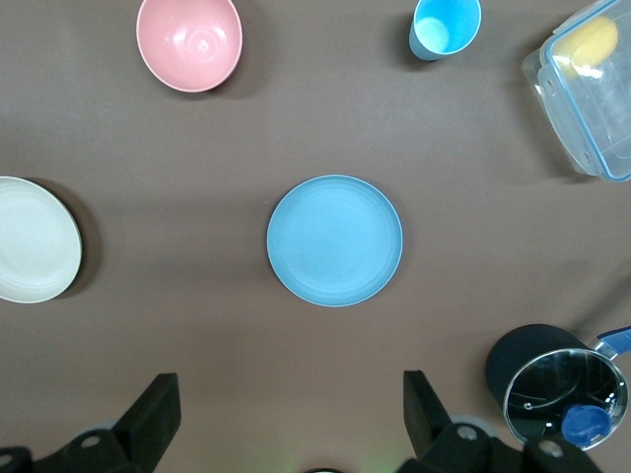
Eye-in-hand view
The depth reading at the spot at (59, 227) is 0.568 m.
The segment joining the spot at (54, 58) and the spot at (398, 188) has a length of 0.524 m.
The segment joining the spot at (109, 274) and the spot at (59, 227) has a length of 0.100 m.
